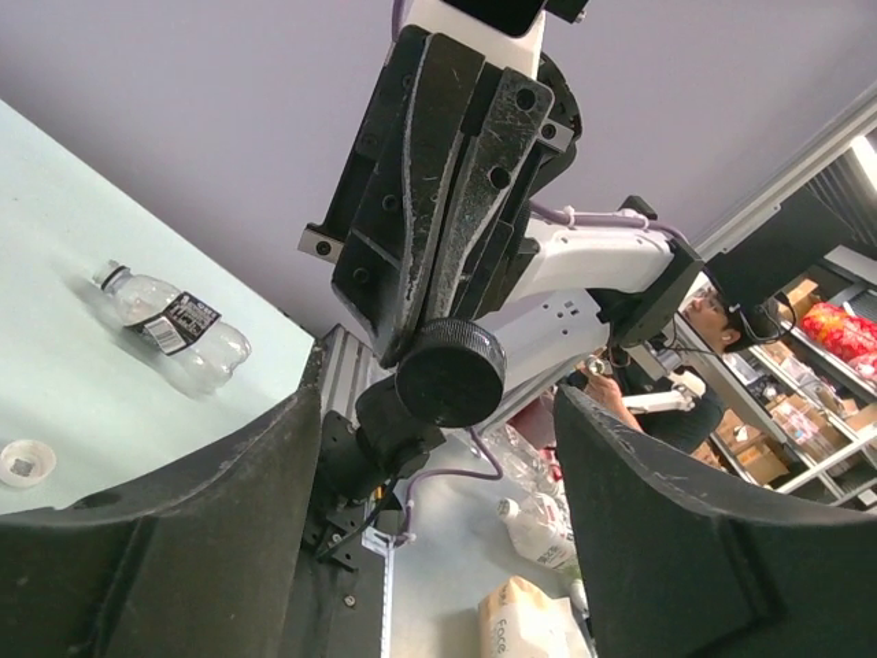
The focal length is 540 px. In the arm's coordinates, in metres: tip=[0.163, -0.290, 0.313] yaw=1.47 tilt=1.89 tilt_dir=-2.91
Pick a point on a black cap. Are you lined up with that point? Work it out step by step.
Black cap: at (451, 374)
Going straight down, the gripper lands at: (436, 396)
Error right in the image ≈ -0.003 m
Error up in the image ≈ -0.002 m
Image right, in the arm's axes = (cos(yaw), sin(yaw)) = (cos(1.47), sin(1.47)) = (0.101, 0.995)
Image up, in the arm's axes = (-sin(yaw), cos(yaw)) = (-0.995, 0.101)
Move = error right × image right + error up × image up = -0.003 × (0.101, 0.995) + (-0.002) × (-0.995, 0.101) = (0.002, -0.003) m
New position = tip + move = (0.163, -0.290) + (0.002, -0.003) = (0.165, -0.293) m
Distance to move = √(0.002² + (-0.003)²) = 0.004 m
Lined up (within 0.02 m)? 0.004 < 0.02, so yes
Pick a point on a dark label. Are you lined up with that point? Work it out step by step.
Dark label: at (171, 322)
Going straight down, the gripper lands at: (436, 396)
Error right in the image ≈ -0.101 m
Error up in the image ≈ 0.321 m
Image right, in the arm's axes = (cos(yaw), sin(yaw)) = (cos(1.47), sin(1.47)) = (0.101, 0.995)
Image up, in the arm's axes = (-sin(yaw), cos(yaw)) = (-0.995, 0.101)
Move = error right × image right + error up × image up = -0.101 × (0.101, 0.995) + 0.321 × (-0.995, 0.101) = (-0.330, -0.068) m
New position = tip + move = (0.163, -0.290) + (-0.330, -0.068) = (-0.167, -0.358) m
Distance to move = √((-0.330)² + (-0.068)²) = 0.337 m
Lined up (within 0.02 m)? 0.337 ≥ 0.02, so no
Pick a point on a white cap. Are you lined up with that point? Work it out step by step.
White cap: at (28, 462)
Going straight down, the gripper lands at: (436, 396)
Error right in the image ≈ -0.100 m
Error up in the image ≈ 0.160 m (measured in the arm's xy plane; from this camera angle, the point appears below the landing spot)
Image right, in the arm's axes = (cos(yaw), sin(yaw)) = (cos(1.47), sin(1.47)) = (0.101, 0.995)
Image up, in the arm's axes = (-sin(yaw), cos(yaw)) = (-0.995, 0.101)
Move = error right × image right + error up × image up = -0.100 × (0.101, 0.995) + 0.160 × (-0.995, 0.101) = (-0.169, -0.083) m
New position = tip + move = (0.163, -0.290) + (-0.169, -0.083) = (-0.006, -0.373) m
Distance to move = √((-0.169)² + (-0.083)²) = 0.188 m
Lined up (within 0.02 m)? 0.188 ≥ 0.02, so no
